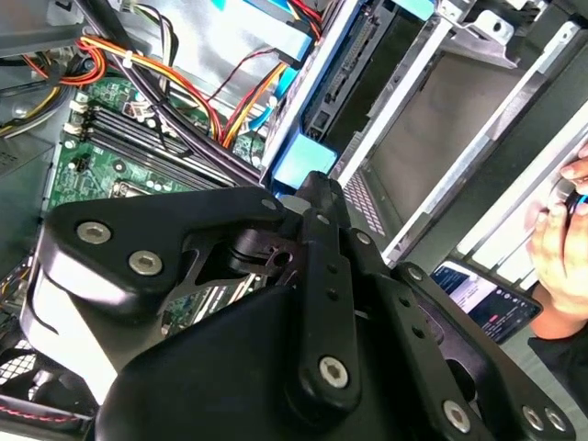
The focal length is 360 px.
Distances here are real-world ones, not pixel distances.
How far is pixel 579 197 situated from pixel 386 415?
38.0cm

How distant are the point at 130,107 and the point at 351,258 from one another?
255 millimetres

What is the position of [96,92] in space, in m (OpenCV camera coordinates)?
(-0.161, -0.103, 0.295)

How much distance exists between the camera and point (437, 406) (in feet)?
0.216

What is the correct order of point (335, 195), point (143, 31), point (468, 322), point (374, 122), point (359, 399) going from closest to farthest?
point (359, 399)
point (468, 322)
point (335, 195)
point (374, 122)
point (143, 31)

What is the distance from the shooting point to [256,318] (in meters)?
0.077

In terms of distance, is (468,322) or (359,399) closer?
(359,399)

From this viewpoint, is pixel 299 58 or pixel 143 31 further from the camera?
pixel 143 31

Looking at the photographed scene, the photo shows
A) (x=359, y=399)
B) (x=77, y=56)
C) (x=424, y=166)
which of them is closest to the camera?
(x=359, y=399)

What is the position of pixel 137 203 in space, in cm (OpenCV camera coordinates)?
(-3.7, -0.4, 8.6)

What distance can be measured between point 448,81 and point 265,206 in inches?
8.02

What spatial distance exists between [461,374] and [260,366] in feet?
0.218

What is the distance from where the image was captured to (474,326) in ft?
0.352

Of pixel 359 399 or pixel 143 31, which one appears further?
pixel 143 31

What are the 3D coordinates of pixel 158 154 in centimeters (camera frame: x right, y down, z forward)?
(-11.7, -5.6, 31.6)

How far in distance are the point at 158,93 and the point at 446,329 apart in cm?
21.8

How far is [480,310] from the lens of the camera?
42.9 centimetres

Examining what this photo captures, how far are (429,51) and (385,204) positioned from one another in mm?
129

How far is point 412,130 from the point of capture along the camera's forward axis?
281 mm

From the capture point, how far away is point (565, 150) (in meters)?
0.345

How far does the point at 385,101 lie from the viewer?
0.168 meters

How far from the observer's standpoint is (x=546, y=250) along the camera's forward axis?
36.9 centimetres

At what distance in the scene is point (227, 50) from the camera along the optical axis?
295 mm
